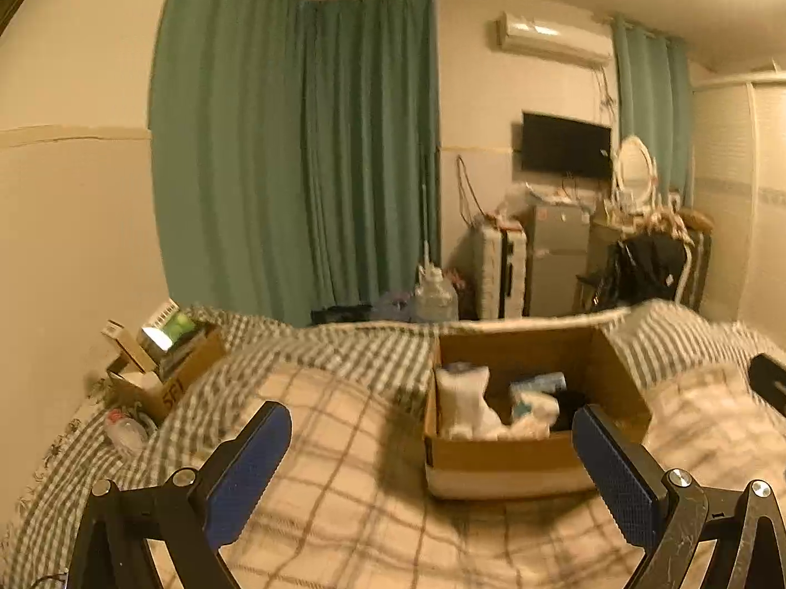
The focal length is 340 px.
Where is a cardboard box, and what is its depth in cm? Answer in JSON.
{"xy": [532, 467], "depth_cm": 27.3}
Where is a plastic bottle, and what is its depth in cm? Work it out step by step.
Position in the image: (436, 295)
Opposite edges: (414, 294), (456, 293)
Apparent span = sqrt((456 - 414)^2 + (294 - 293)^2) = 42 px
Real span ≈ 22.1 cm
Distance = focal length * real span / apparent span = 340 * 22.1 / 42 = 178.9 cm
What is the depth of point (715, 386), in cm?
34.4
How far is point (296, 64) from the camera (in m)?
1.726
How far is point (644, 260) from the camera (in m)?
1.289
